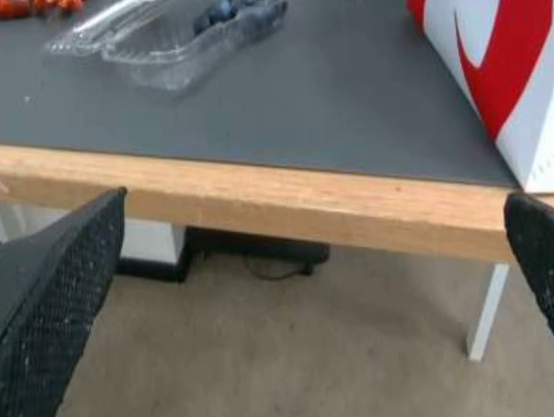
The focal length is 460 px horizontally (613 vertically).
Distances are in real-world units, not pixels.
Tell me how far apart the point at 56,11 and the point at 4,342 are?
0.568 meters

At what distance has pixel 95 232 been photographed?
10.0 cm

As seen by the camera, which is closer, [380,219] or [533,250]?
[533,250]

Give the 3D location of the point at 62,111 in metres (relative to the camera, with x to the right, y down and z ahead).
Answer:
(-0.188, -0.064, 0.392)

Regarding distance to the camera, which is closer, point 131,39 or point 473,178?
point 473,178

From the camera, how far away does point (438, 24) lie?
427 millimetres

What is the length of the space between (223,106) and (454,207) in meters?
0.200

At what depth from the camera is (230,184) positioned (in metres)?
0.327

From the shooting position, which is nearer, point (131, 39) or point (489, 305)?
point (131, 39)

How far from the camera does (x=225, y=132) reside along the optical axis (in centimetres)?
36.7

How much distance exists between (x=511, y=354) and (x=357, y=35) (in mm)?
949

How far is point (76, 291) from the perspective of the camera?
9.1 centimetres

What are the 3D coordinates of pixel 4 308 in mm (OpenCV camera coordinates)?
(-45, 12, 75)

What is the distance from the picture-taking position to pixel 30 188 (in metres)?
0.337

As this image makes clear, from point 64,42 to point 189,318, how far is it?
34.69 inches

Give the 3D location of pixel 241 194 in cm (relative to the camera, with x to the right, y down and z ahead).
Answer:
(-2.5, -0.7, 31.9)

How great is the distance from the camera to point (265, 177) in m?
0.332

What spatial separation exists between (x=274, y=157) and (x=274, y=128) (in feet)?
0.113

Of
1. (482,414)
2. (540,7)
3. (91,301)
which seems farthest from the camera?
(482,414)

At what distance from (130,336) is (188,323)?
0.503 feet

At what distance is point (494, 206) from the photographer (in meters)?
0.310

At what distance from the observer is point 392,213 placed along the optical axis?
30.5 centimetres

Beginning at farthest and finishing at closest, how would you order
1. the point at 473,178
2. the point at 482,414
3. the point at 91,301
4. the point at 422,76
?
the point at 482,414 > the point at 422,76 > the point at 473,178 > the point at 91,301
